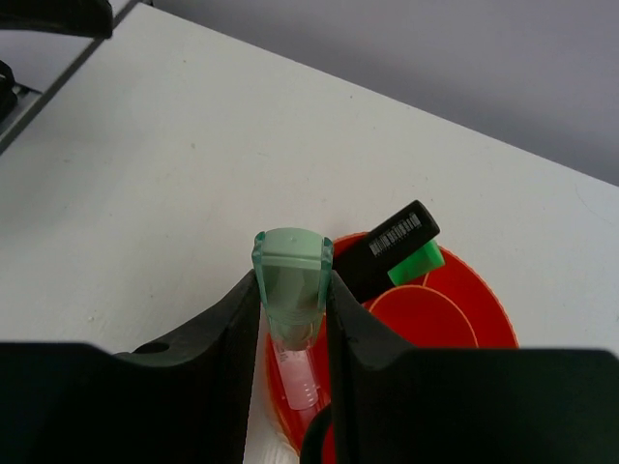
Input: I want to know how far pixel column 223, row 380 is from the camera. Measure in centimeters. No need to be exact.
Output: Around 8 centimeters
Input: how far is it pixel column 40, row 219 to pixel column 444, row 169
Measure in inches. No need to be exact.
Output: Around 15 inches
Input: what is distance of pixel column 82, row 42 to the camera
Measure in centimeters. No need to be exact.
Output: Around 37 centimeters
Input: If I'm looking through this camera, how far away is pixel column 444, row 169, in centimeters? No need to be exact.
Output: Around 40 centimeters
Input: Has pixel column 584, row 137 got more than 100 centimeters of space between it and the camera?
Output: No
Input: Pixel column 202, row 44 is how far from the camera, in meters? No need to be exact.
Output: Around 0.41 meters
